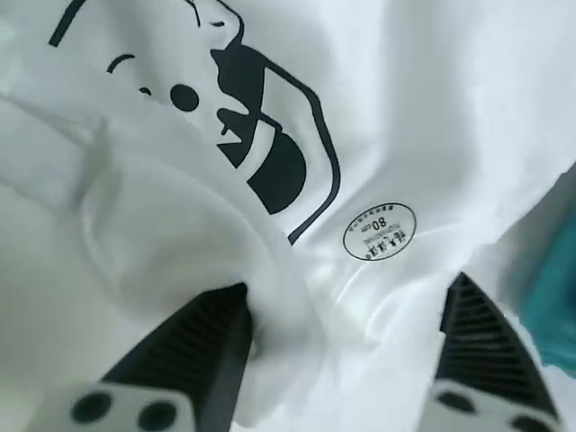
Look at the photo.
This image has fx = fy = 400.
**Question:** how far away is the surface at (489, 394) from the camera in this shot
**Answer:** 7.9cm

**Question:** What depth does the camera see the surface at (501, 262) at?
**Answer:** 18.8cm

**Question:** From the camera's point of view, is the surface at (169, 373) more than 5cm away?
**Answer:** yes

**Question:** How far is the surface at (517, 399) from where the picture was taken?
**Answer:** 7.9cm

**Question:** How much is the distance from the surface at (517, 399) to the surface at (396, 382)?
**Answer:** 12.3cm

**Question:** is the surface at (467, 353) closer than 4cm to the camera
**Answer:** no

